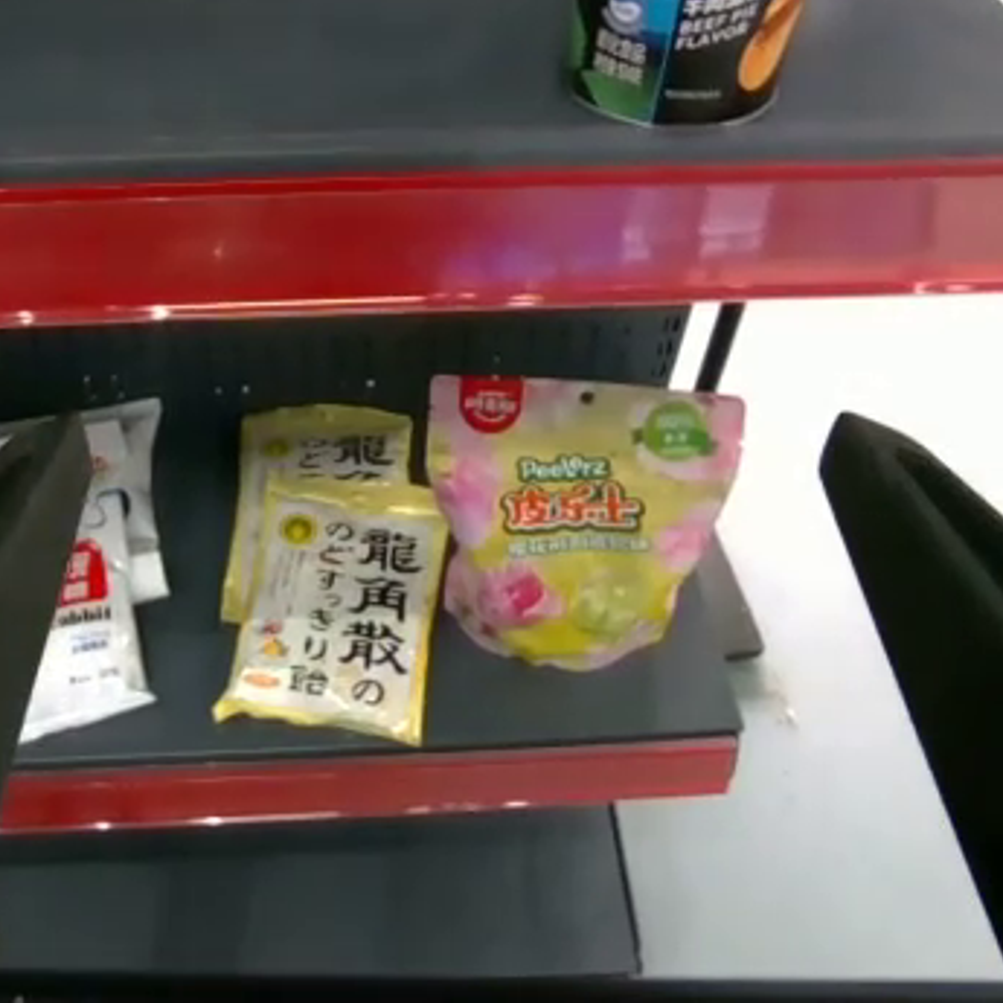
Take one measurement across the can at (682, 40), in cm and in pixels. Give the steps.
Physical span ≈ 6.3 cm
Edges: (574, 40), (789, 40)
Apparent span = 789 − 574 = 215 px
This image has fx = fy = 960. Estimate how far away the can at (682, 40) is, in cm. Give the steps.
Distance = focal length × physical span ÷ apparent span = 960 × 6.3 ÷ 215 = 28.1 cm
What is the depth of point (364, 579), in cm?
67.5
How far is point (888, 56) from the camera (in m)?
0.323
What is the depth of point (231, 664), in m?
0.657
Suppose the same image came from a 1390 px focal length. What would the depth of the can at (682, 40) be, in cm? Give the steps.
Distance = focal length × physical span ÷ apparent span = 1390 × 6.3 ÷ 215 = 40.7 cm
